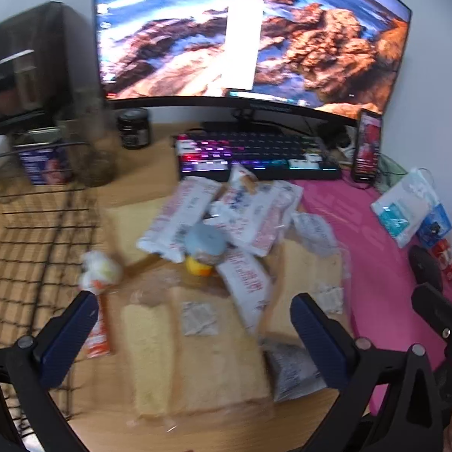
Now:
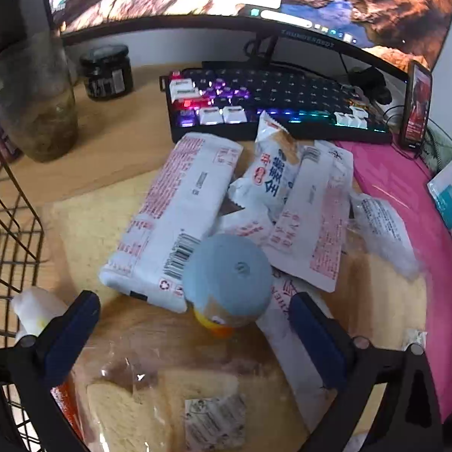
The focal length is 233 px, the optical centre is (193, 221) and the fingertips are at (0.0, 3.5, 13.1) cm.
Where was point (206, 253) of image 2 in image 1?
[193, 227]
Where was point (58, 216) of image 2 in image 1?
[111, 216]
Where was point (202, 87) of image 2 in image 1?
[198, 146]
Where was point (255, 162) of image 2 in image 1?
[226, 192]
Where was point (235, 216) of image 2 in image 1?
[212, 219]
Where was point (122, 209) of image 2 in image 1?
[150, 213]
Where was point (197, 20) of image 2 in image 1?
[197, 101]
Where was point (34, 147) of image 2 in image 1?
[87, 176]
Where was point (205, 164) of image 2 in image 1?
[197, 193]
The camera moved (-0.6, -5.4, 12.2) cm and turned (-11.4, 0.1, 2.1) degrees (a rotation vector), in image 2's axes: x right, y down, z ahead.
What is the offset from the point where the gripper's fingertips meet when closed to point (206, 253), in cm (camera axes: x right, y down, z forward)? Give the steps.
In image 1: (193, 227)
Lens distortion: small
With the camera's turn undone = (193, 227) rotated by (11.4, -0.1, -2.1) degrees = (192, 180)
Shift in y = 180 − 253 = -73 px
Pixels from centre = 180 − 221 = -41 px
Depth = (focal length × move down − pixels from centre × move ahead) / shift = (233 × (-5.4) − (-41) × 12.2) / (-73) = (-1258.2 − (-500.2)) / (-73) = -758 / (-73) = 10.4 cm
Right of the camera = (x − centre x) × depth / focal length = (206 − 193) × 10.4 / 233 = 0.6 cm
Down from the camera = (y − centre y) × depth / focal length = (253 − 221) × 10.4 / 233 = 1.4 cm
Offset = (right, down, depth) − fingertips = (0.6, 1.4, 10.4) − (0.0, 3.5, 13.1) = (0.6, -2.1, -2.7) cm
Between the fingers? no
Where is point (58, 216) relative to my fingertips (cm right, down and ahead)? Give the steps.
In image 1: (111, 216)
Lens distortion: too large to triangulate
Estimated depth ≈ 14.4 cm
Right of the camera ≈ -9.5 cm
Down from the camera ≈ -0.3 cm
Offset = (right, down, depth) − fingertips = (-9.5, -0.3, 14.4) − (0.0, 3.5, 13.1) = (-9.5, -3.8, 1.3) cm
Between the fingers? no
